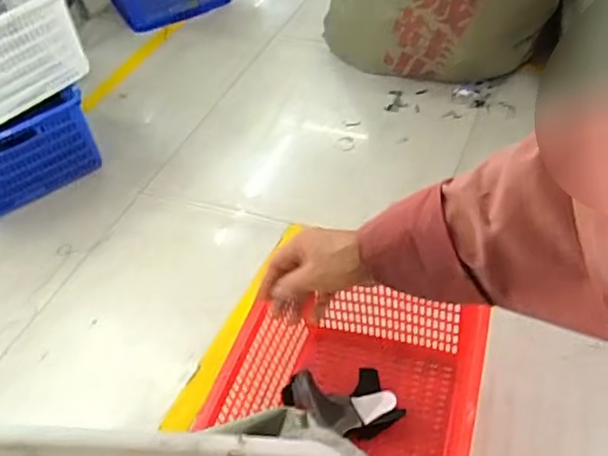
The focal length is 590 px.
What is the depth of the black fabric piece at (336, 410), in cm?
110.4
